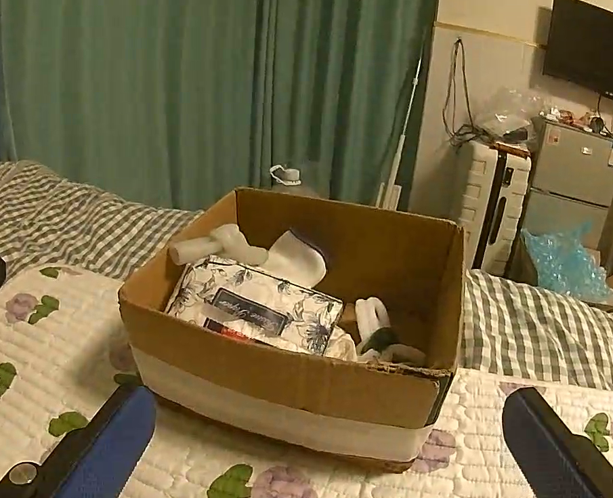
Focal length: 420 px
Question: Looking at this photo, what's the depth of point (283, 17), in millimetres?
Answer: That's 1982 millimetres.

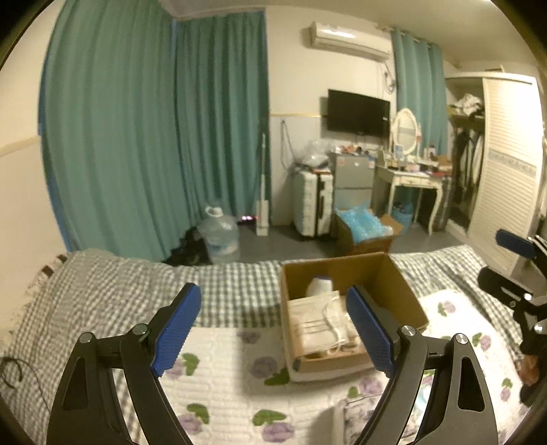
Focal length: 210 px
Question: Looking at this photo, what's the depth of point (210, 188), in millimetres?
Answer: That's 2114 millimetres.

